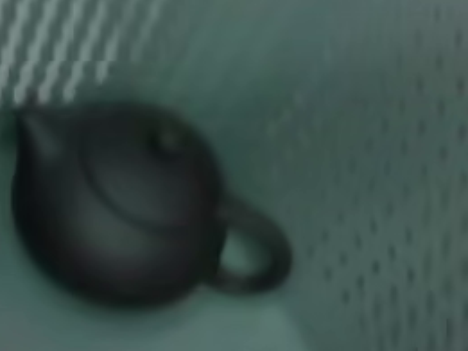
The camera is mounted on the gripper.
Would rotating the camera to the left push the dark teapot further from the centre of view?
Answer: No
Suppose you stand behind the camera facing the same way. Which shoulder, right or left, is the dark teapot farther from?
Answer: Right
